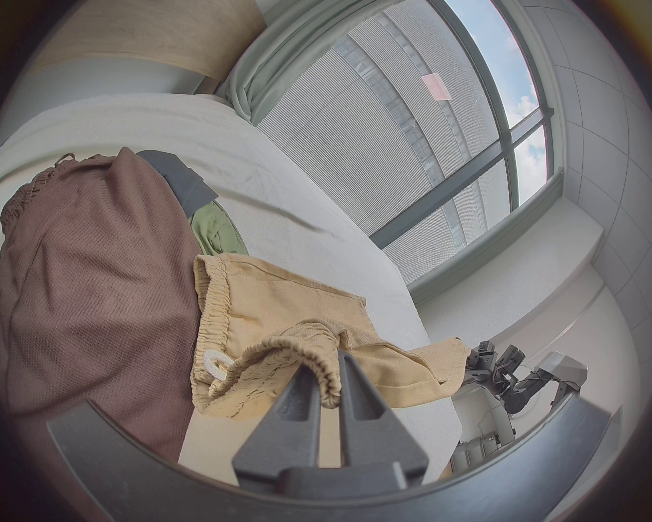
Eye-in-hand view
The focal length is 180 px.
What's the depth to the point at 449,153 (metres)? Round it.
1.09 metres.
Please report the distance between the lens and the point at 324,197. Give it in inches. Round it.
40 inches.
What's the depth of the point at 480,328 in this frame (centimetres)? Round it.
143 centimetres.
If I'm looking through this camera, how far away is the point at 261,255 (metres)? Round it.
0.32 metres.
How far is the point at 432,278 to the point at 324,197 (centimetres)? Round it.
149 centimetres.
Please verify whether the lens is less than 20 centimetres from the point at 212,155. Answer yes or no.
No.
